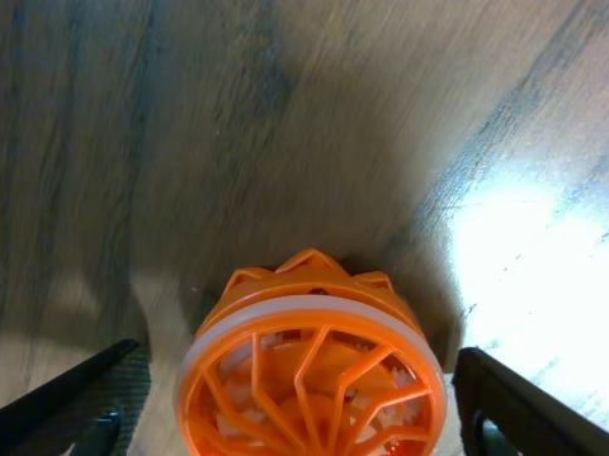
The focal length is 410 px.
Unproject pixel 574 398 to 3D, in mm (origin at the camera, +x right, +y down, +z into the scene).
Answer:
(68, 43, 104)

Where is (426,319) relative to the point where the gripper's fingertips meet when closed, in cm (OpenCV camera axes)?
(3.0, -1.3, 0.0)

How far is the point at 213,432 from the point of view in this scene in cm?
7.6

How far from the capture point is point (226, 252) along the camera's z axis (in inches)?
3.49

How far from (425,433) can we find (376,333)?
0.024 meters

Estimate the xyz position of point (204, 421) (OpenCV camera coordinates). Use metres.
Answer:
(-0.019, 0.036, 0.077)

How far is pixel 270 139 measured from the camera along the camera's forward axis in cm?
7.9

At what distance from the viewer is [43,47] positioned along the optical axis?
7.3cm

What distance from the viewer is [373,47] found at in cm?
7.3

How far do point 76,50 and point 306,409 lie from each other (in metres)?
0.076

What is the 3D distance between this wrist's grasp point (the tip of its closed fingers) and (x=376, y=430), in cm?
2.4

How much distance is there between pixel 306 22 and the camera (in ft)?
0.235

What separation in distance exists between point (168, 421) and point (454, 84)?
0.345ft

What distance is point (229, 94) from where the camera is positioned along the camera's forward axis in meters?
0.076

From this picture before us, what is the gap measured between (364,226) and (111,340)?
6.6 centimetres

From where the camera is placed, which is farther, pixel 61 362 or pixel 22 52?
pixel 61 362

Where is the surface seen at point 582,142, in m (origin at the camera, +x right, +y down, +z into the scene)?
(0.054, -0.017, 0.079)

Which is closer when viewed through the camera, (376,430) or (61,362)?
(376,430)

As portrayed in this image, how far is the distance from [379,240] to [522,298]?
0.118 ft

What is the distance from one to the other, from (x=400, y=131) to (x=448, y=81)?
12 mm

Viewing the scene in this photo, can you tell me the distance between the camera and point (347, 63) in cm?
7.4

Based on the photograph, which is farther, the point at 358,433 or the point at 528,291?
the point at 528,291

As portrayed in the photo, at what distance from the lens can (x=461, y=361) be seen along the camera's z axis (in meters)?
0.092

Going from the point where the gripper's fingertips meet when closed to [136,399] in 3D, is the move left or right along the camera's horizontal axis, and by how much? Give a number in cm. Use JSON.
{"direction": "left", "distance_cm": 3.7}
